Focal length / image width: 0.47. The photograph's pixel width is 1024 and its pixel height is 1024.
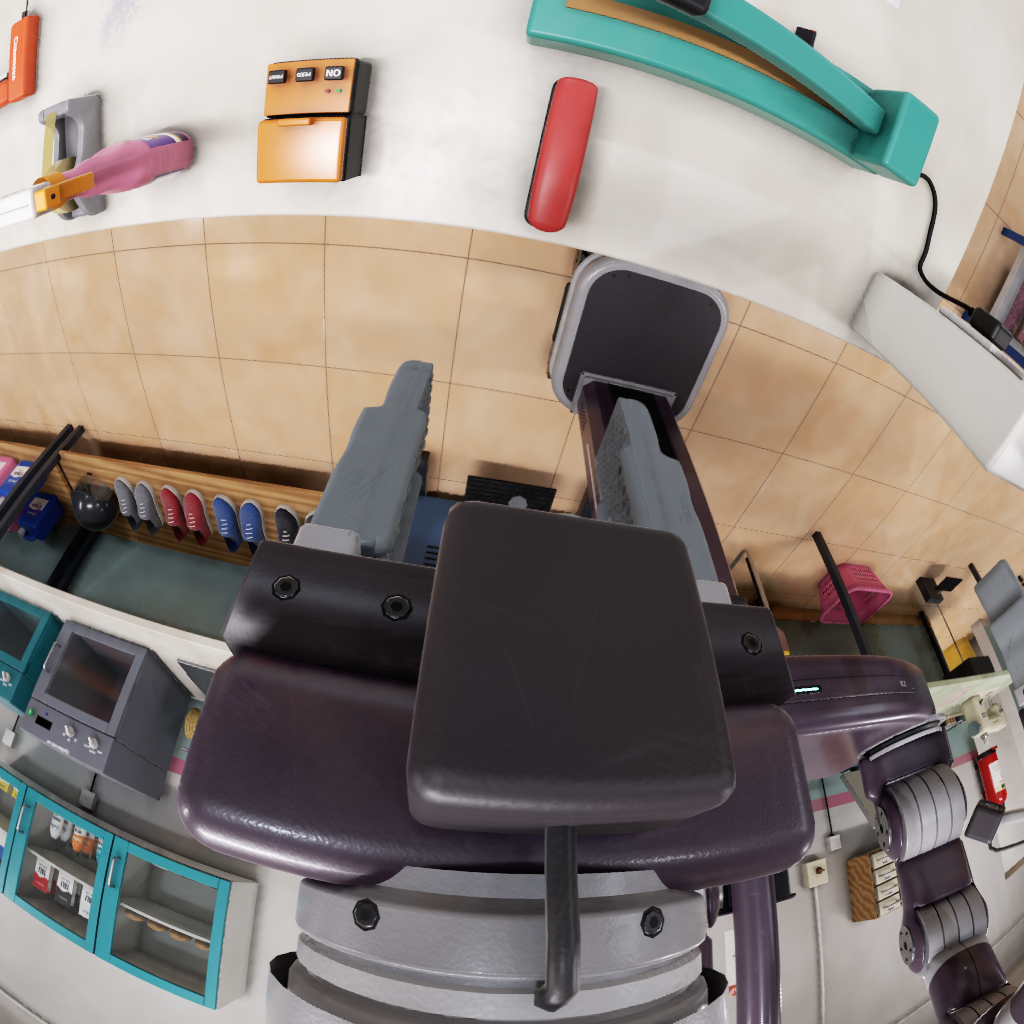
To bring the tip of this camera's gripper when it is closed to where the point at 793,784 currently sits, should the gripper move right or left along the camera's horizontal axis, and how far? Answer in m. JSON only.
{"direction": "right", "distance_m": 0.041}

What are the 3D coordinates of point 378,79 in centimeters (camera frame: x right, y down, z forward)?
(-11.8, -38.2, 28.6)

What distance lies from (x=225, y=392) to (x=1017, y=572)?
16.871 feet

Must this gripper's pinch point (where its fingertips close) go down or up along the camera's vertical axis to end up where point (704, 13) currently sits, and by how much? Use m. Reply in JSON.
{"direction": "up", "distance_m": 0.242}

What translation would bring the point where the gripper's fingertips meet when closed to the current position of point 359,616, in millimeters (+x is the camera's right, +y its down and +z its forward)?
(-25, 48, -88)

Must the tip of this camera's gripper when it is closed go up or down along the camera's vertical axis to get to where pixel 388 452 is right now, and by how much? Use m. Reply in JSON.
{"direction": "down", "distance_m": 0.019}

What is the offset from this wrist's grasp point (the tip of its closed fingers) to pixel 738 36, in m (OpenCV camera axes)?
(0.138, -0.263, 0.009)

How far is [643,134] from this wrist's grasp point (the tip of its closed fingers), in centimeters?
36.6

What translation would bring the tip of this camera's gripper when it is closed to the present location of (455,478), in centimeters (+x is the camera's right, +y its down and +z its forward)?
(-21.3, -9.2, 160.9)

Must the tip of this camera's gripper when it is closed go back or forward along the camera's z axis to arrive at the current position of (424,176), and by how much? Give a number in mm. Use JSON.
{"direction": "forward", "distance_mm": 204}

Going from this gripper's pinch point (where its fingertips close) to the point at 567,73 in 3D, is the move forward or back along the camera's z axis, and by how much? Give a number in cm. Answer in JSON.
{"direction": "forward", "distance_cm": 13.0}

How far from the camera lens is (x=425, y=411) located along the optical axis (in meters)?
0.139

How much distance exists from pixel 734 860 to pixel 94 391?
235.1 centimetres

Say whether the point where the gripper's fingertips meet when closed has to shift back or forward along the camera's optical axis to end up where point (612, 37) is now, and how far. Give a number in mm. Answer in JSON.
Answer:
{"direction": "forward", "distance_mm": 73}

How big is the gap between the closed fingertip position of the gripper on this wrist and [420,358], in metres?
1.361

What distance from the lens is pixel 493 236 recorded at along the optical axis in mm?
1132

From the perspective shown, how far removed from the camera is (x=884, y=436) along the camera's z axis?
1.505 metres

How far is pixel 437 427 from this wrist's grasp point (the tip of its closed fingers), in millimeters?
1489

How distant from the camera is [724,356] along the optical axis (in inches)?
53.23

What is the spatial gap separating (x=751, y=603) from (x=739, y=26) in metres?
2.589
